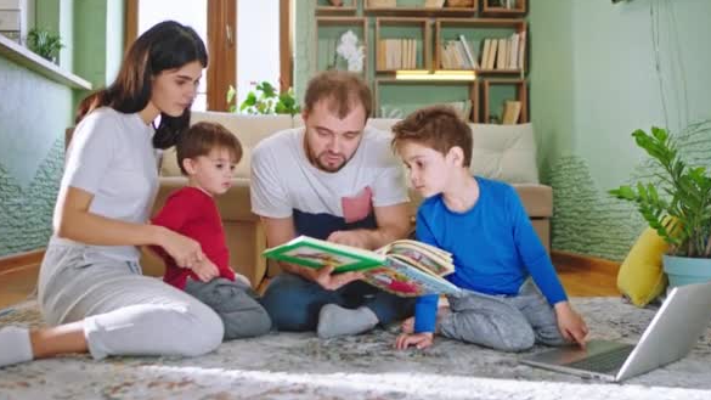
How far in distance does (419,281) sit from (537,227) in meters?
2.19

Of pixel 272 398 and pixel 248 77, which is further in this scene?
pixel 248 77

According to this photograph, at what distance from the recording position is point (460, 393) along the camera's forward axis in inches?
46.3

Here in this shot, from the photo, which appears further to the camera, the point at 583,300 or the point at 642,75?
the point at 642,75

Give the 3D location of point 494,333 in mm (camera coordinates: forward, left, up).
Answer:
(1534, -316, -304)

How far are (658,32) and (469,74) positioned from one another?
2040 millimetres

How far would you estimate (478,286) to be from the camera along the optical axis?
64.6 inches

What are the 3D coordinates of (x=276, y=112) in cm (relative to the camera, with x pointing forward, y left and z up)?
(396, 46, 51)

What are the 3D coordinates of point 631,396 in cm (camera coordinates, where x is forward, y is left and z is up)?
(115, -47, -34)

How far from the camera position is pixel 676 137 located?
103 inches

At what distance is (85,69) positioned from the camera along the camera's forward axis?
4.82 meters

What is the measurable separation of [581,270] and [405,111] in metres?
1.83

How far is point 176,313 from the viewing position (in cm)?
137

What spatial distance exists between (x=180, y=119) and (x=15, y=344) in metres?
0.66

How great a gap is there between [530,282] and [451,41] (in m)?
3.38

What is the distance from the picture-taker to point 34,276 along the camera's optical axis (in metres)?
3.19

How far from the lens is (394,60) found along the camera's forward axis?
4.75 metres

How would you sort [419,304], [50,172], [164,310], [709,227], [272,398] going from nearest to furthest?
[272,398], [164,310], [419,304], [709,227], [50,172]

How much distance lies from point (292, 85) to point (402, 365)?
13.4ft

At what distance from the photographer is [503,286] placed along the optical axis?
163 centimetres

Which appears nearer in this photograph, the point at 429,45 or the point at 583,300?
the point at 583,300

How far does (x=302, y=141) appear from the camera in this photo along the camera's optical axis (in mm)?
1795

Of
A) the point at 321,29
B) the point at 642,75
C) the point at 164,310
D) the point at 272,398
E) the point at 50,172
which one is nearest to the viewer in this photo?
the point at 272,398
